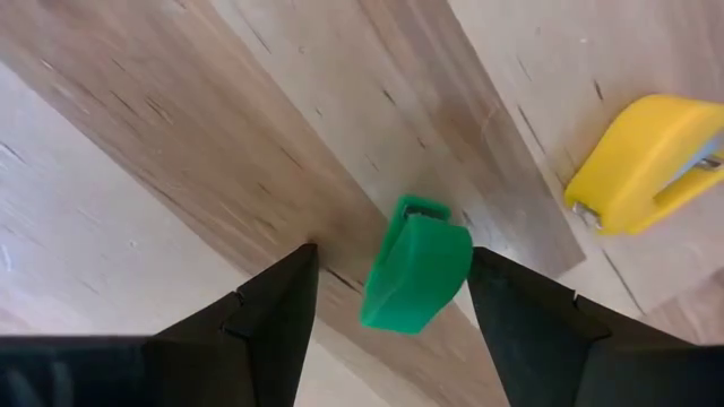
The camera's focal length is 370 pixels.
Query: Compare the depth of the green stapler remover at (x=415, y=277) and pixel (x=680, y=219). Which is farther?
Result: Probably pixel (x=680, y=219).
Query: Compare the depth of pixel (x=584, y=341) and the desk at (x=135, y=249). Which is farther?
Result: Probably the desk at (x=135, y=249).
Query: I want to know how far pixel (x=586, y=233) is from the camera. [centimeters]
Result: The depth is 12 cm.
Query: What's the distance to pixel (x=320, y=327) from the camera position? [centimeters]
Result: Its depth is about 12 cm.
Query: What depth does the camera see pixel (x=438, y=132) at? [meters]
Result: Pixel (x=438, y=132) sits about 0.10 m away.
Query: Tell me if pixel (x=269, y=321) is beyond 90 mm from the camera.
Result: nope
